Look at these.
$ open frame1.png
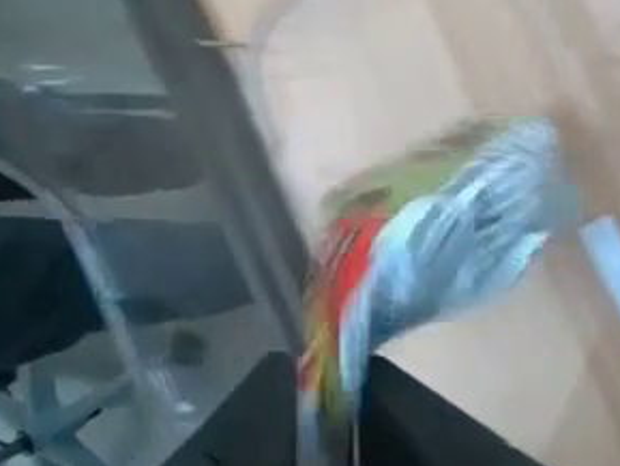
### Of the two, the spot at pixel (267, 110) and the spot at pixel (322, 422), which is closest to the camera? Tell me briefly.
The spot at pixel (322, 422) is the nearer one.

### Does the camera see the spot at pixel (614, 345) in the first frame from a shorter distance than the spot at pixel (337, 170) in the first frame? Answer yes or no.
Yes.

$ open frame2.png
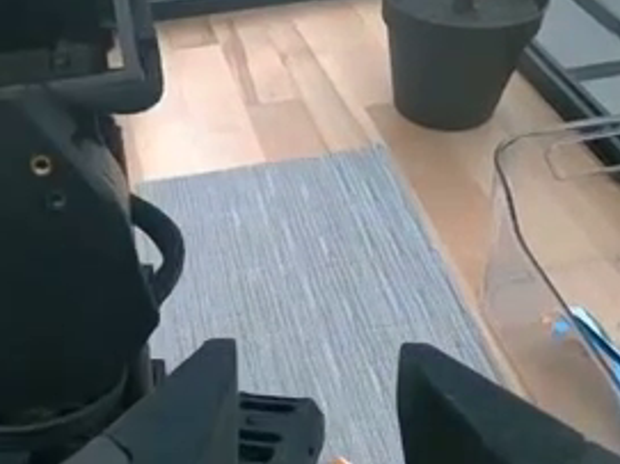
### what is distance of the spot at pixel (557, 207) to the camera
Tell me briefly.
It's about 535 mm away.

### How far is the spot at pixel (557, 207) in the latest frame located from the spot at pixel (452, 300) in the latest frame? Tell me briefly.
Around 123 mm, point to point.

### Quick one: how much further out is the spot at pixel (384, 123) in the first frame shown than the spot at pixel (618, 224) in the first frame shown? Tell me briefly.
It's 29 mm farther away.

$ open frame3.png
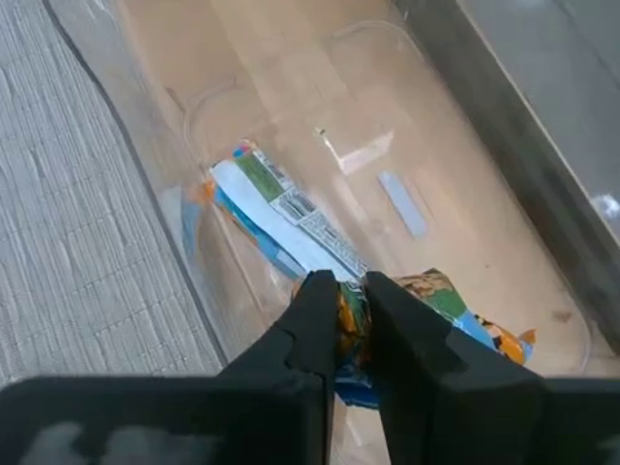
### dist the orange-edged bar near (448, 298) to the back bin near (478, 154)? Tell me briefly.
Around 141 mm, point to point.

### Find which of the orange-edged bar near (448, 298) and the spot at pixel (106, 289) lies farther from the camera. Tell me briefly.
I'd go with the spot at pixel (106, 289).

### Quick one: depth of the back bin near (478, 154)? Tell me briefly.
It's 227 mm away.

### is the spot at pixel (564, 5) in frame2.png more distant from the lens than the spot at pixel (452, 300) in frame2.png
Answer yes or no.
Yes.

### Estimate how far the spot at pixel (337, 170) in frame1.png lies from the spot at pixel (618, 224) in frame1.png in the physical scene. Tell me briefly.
It's about 82 mm.

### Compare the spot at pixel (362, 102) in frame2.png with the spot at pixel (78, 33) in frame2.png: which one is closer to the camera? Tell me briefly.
Going with the spot at pixel (78, 33) in frame2.png.

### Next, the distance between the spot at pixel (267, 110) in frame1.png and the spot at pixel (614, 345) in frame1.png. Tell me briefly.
~127 mm

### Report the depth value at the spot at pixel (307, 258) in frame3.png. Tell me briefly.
I'd estimate 182 mm.

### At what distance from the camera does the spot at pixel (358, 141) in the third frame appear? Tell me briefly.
Its depth is about 229 mm.

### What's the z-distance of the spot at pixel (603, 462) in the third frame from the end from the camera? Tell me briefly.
The depth is 195 mm.

